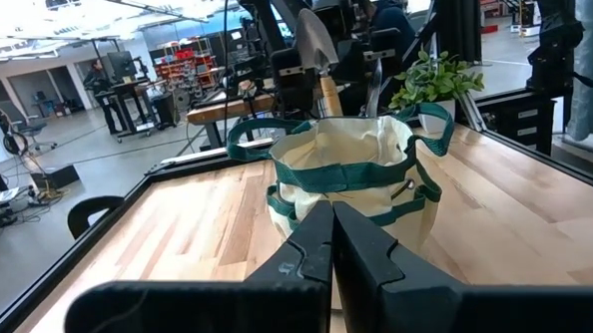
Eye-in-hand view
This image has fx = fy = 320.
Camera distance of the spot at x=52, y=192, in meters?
3.713
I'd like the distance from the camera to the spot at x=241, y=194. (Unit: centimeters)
63.8
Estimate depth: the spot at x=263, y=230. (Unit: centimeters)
49.4
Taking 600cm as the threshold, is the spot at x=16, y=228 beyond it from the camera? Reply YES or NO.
NO.
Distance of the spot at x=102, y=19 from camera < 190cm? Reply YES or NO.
NO.
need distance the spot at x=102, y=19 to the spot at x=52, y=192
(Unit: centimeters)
247.4
